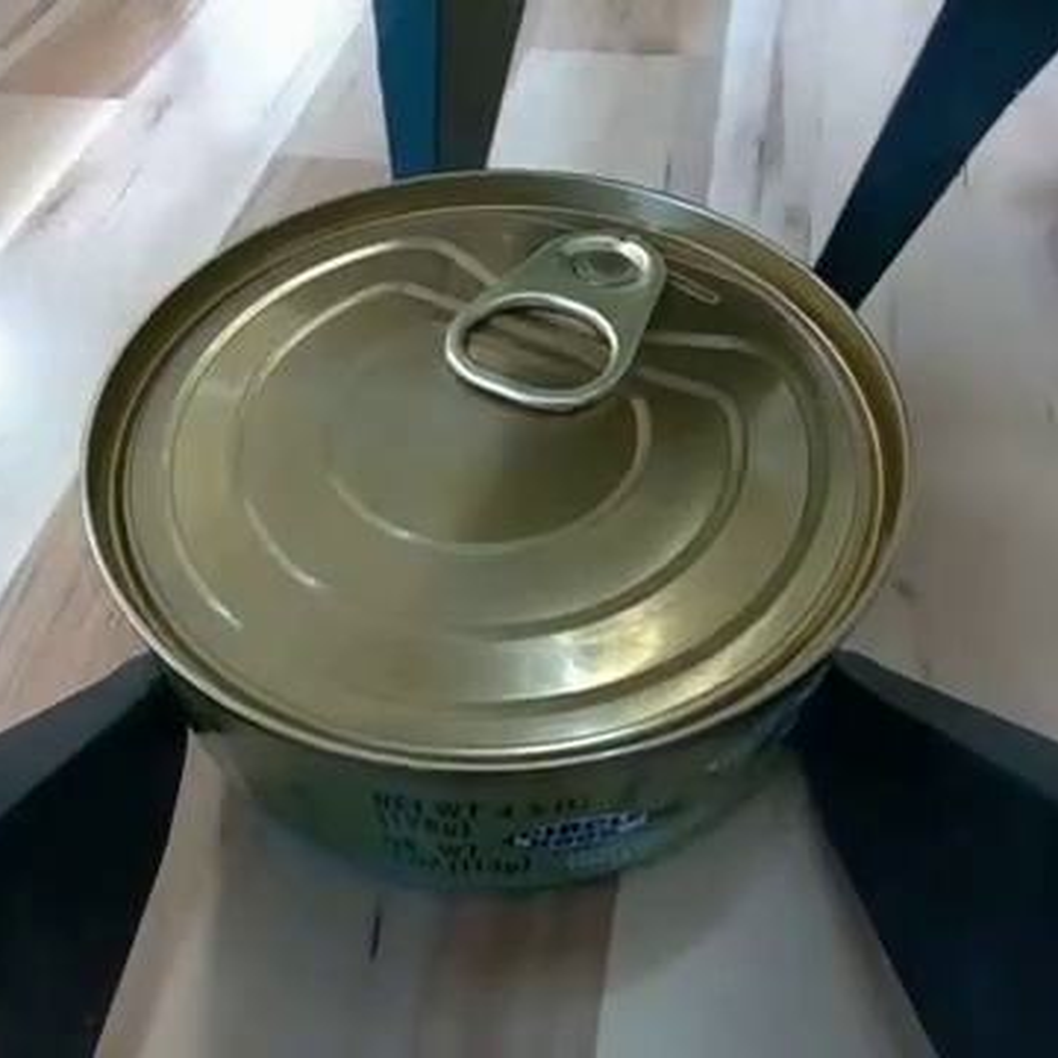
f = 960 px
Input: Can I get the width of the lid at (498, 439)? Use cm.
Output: about 8.0cm
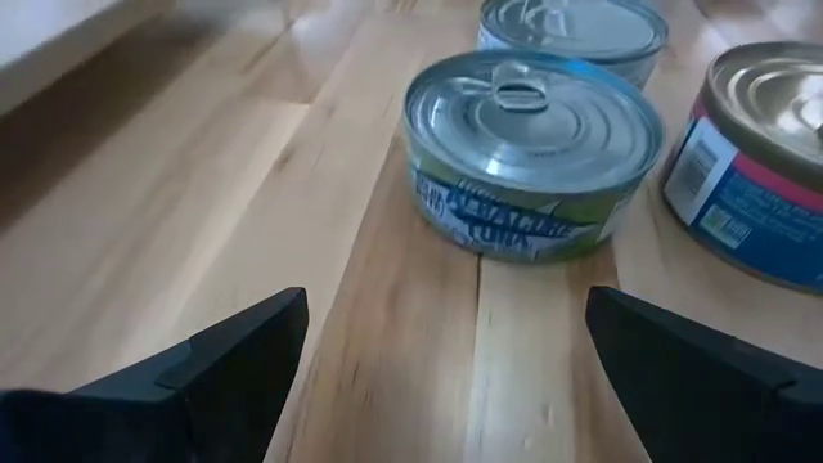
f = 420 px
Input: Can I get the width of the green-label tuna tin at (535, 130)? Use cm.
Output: about 7.4cm
